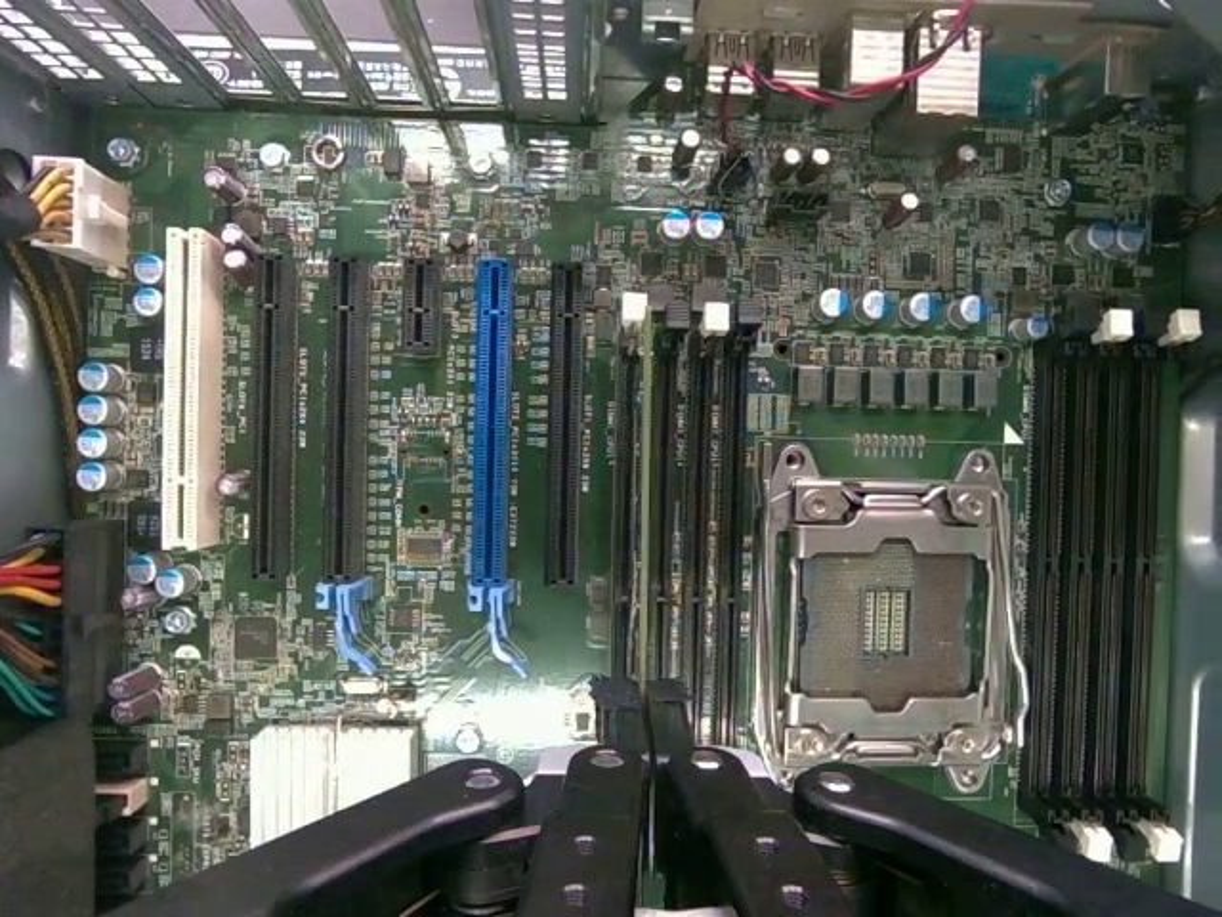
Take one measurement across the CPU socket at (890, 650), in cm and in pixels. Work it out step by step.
Real size: about 8.3 cm
Opposite edges: (887, 762), (896, 481)
Size in pixels = sqrt((896 - 887)^2 + (762 - 481)^2) = 281 px
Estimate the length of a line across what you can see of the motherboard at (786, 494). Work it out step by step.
Real size: about 32.1 cm
Opposite edges: (88, 499), (1171, 492)
Size in pixels = sqrt((1171 - 88)^2 + (499 - 492)^2) = 1083 px
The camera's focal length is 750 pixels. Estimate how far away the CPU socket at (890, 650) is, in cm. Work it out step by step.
Depth = focal length * real size / size in pixels = 750 * 8.3 / 281 = 22.2 cm
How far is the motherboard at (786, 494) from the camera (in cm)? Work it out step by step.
Depth = focal length * real size / size in pixels = 750 * 32.1 / 1083 = 22.2 cm
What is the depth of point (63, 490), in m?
0.211
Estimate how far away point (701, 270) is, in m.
0.221
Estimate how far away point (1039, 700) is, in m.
0.223
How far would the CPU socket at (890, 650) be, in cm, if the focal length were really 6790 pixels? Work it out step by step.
Depth = focal length * real size / size in pixels = 6790 * 8.3 / 281 = 200.6 cm
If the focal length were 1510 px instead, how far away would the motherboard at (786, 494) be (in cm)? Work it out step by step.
Depth = focal length * real size / size in pixels = 1510 * 32.1 / 1083 = 44.8 cm
